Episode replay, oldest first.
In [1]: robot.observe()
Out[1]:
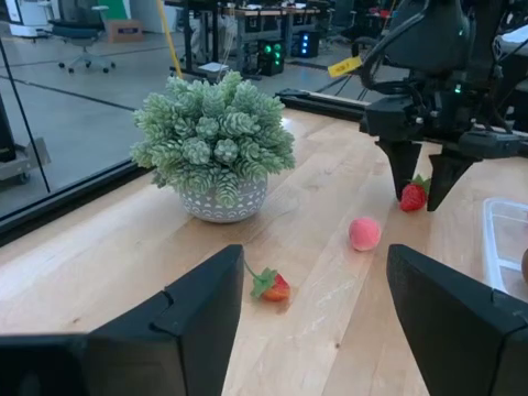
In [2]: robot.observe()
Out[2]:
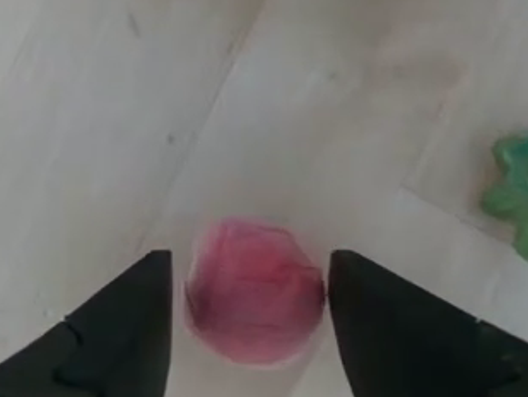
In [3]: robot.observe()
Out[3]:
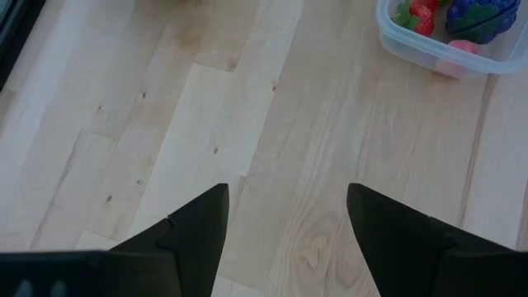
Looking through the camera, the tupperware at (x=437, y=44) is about 208 mm away.
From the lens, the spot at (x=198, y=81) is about 276 mm away.
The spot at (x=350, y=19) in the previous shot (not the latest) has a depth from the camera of 129 mm.
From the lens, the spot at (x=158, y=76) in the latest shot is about 282 mm away.
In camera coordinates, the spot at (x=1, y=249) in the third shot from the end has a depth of 326 mm.
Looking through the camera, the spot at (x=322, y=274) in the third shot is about 232 mm away.
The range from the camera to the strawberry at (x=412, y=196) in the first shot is 409 mm.
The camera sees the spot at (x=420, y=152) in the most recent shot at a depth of 241 mm.
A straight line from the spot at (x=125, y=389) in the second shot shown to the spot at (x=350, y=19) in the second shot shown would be 96 mm long.
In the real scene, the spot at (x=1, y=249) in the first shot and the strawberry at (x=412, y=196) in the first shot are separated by 418 mm, point to point.
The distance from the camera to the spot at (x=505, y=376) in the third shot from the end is 55 mm.
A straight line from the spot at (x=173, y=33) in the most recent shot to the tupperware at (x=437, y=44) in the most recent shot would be 253 mm long.
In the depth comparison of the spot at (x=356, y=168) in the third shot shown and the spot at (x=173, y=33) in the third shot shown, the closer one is the spot at (x=356, y=168) in the third shot shown.
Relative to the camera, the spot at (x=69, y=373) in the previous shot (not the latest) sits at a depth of 59 mm.
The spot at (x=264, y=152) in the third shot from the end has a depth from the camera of 321 mm.
